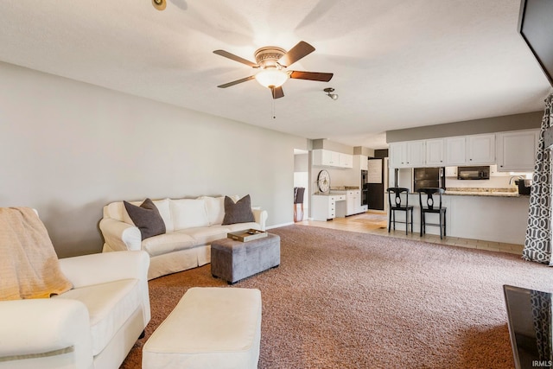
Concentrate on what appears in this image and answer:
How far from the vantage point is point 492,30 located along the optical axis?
6.74 feet

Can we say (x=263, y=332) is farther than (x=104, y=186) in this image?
No

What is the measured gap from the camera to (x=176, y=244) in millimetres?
3176

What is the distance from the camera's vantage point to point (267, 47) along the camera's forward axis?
2.28 metres

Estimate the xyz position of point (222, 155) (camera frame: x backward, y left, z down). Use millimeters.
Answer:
(-4914, 1075, -585)

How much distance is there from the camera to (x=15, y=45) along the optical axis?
234cm

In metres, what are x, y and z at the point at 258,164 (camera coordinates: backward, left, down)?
(-5.68, 0.41, -0.46)

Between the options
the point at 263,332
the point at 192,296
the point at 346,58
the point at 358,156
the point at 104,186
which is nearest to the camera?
the point at 192,296

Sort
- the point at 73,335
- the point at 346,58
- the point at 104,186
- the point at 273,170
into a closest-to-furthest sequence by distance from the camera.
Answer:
1. the point at 73,335
2. the point at 346,58
3. the point at 104,186
4. the point at 273,170

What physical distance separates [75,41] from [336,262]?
3.92 meters

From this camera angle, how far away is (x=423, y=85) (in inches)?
127

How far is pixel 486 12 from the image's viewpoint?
6.06 feet

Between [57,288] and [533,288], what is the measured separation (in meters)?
4.49

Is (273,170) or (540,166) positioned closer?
(540,166)

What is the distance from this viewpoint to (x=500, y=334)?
1.92 metres

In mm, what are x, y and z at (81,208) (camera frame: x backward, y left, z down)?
(-3189, 2517, 313)

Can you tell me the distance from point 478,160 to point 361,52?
13.9ft

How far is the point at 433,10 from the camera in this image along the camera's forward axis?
1.83 metres

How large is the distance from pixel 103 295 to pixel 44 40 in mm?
2378

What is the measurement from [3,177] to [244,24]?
9.97ft

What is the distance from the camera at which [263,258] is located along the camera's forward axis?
318 centimetres

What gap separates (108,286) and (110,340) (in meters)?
0.38

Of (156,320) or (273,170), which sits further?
(273,170)
